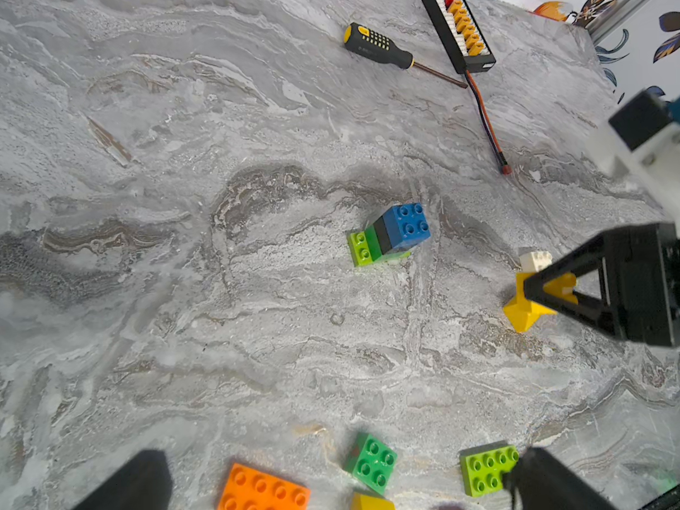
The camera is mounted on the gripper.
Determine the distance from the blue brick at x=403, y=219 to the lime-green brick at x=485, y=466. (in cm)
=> approximately 23.1 centimetres
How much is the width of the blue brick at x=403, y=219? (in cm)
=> approximately 3.9 centimetres
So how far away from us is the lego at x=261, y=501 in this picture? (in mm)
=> approximately 274 millimetres
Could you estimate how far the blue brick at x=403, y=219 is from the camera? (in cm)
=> approximately 33.9 centimetres
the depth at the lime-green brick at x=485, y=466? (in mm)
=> approximately 353 millimetres
